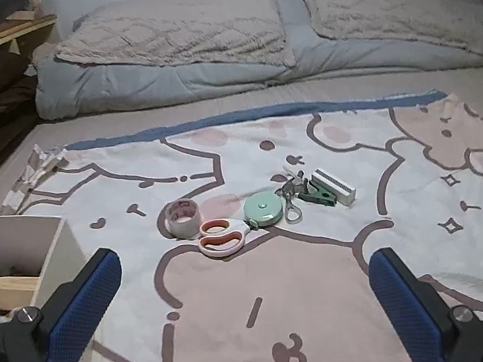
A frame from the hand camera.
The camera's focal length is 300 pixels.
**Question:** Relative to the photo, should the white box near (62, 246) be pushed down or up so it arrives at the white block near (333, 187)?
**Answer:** up

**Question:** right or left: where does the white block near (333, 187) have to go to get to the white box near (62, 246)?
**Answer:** left

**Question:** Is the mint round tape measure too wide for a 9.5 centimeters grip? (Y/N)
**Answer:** N

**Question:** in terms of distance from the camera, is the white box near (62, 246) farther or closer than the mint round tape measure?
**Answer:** closer

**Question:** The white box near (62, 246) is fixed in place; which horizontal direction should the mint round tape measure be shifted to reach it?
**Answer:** left

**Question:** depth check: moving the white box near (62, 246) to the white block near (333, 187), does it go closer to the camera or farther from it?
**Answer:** farther

